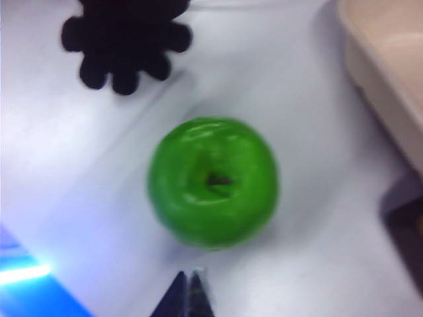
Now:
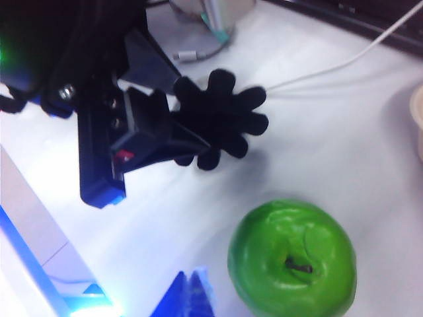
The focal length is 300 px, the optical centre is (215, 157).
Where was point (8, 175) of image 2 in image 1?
out of view
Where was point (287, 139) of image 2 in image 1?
[214, 57]
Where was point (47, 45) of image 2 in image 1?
out of view
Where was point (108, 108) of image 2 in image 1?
out of view
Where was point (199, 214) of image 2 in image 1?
[120, 144]
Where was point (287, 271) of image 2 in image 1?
[208, 187]
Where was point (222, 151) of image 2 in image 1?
[141, 73]
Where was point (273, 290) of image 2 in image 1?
[193, 208]
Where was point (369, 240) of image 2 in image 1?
[296, 157]
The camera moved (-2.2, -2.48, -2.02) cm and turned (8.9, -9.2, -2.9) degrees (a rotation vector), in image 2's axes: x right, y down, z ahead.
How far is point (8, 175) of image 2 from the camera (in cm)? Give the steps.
In image 1: out of view, so can't triangulate
Depth by eye ≈ 31.0 cm
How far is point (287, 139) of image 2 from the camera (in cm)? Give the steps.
In image 1: (214, 57)
Lens distortion: small
Without the rotation = (214, 57) rotated by (-8.9, 9.2, 2.9) degrees = (266, 107)
Shift in y = 107 − 139 = -32 px
Pixels from centre = 107 − 157 = -50 px
Depth = (focal length × move down − pixels from centre × move ahead) ÷ shift = (300 × (-2.48) − (-50) × (-2.02)) ÷ (-32) = (-744 − 101) ÷ (-32) = -845 ÷ (-32) = 26.4 cm
